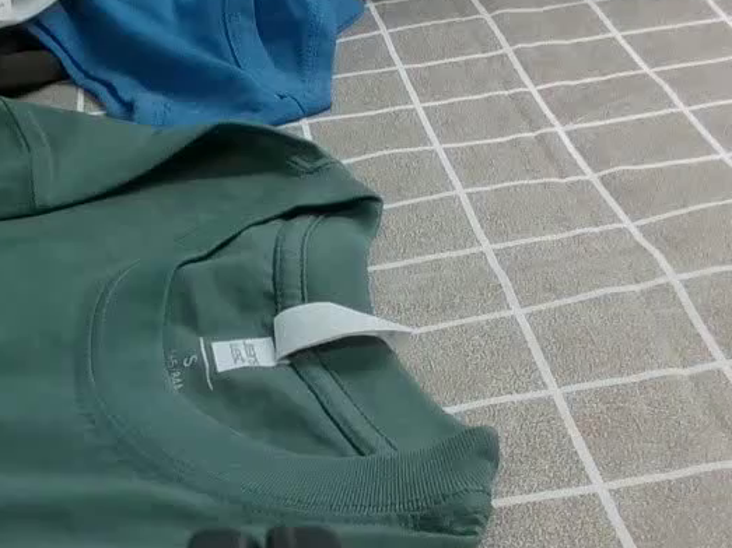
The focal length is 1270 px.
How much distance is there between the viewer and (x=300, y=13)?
0.60 meters

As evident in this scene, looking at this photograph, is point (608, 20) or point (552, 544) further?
point (608, 20)

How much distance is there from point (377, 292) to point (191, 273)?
66 millimetres

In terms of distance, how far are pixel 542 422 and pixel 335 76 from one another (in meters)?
0.27

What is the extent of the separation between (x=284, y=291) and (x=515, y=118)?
16.3 centimetres

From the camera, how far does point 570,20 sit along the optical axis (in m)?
0.64

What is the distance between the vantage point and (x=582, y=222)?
47.2cm

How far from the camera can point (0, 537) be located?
1.112 ft

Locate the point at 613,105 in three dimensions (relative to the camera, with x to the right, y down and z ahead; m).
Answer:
(0.104, -0.071, 0.555)

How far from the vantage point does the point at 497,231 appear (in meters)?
0.47

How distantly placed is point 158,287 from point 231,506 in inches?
4.50

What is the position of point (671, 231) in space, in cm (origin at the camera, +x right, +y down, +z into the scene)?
(10.6, -1.5, 46.3)

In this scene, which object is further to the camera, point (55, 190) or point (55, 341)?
point (55, 190)

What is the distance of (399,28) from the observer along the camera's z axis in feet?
2.11

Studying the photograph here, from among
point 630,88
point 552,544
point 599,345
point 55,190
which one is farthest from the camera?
point 630,88

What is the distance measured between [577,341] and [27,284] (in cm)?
19.1

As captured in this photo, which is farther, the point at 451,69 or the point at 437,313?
the point at 451,69

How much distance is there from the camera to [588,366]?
0.40m

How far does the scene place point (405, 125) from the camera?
1.811ft

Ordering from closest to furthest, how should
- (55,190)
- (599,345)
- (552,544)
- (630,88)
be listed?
(552,544)
(599,345)
(55,190)
(630,88)

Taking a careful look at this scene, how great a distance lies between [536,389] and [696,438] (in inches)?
1.88

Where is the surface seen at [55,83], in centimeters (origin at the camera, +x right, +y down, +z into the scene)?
(-15.2, -9.4, 61.0)

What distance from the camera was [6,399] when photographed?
39.0 cm
